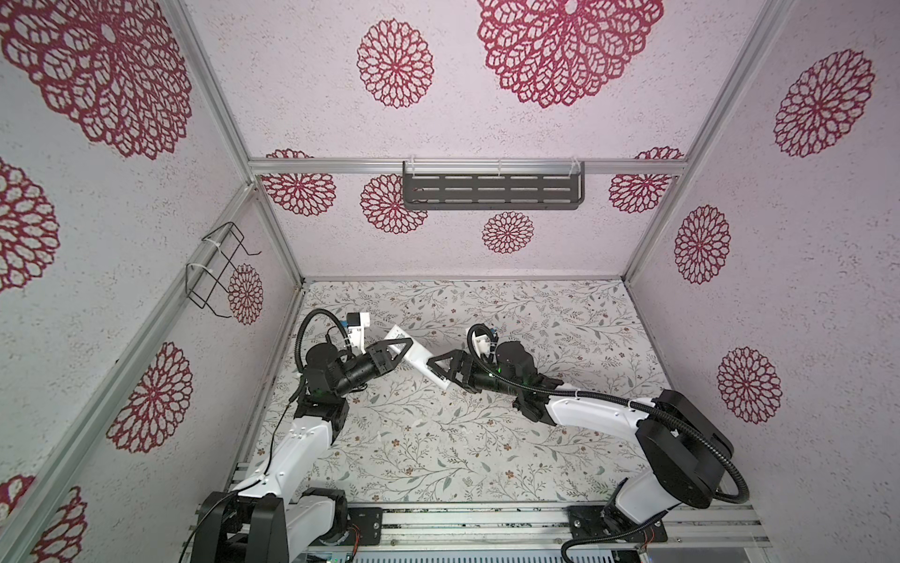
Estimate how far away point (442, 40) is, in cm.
74.7
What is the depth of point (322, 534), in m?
0.614
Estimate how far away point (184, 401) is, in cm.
74.3
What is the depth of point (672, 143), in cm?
92.3
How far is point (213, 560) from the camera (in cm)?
40.2
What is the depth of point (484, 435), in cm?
88.5
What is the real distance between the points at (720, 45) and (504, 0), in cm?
48.4
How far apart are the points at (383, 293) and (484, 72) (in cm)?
69.9
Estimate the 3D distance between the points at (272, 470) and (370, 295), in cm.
76.4
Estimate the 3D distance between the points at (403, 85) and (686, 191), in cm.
81.8
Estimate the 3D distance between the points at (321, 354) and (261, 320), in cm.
53.3
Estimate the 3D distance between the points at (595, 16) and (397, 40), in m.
0.413
